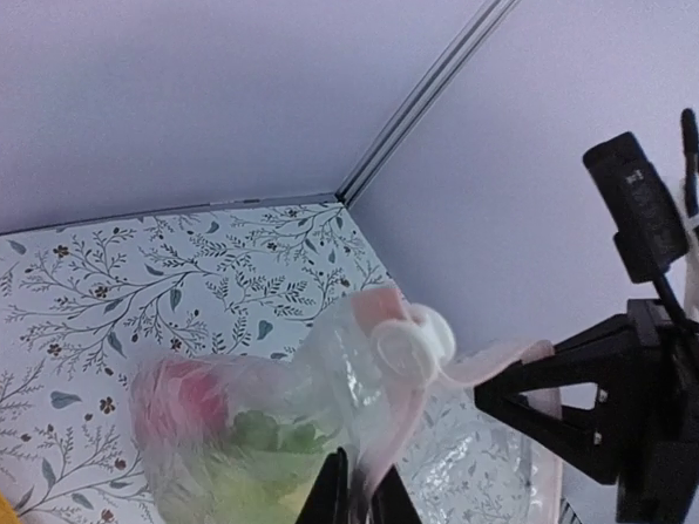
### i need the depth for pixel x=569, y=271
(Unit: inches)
20.7 in

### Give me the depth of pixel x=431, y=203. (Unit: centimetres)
67.6 cm

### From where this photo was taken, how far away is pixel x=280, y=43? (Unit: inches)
16.2 in

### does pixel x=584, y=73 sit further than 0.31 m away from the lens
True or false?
true

